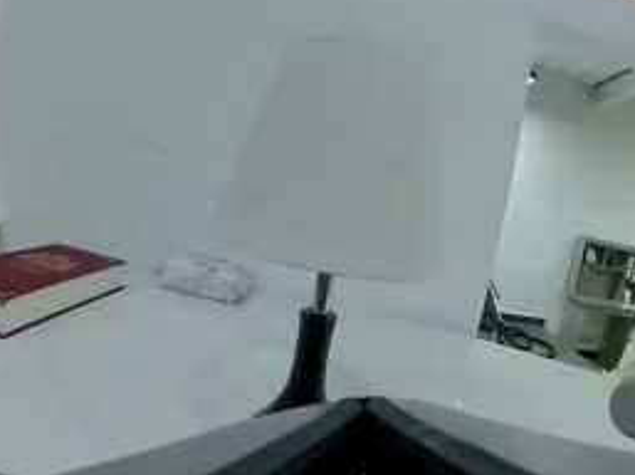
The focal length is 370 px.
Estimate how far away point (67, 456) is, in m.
0.23
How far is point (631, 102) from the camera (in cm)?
329.2
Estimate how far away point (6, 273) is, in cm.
42.6
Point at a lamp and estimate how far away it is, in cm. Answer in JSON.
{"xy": [332, 186], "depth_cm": 25.1}
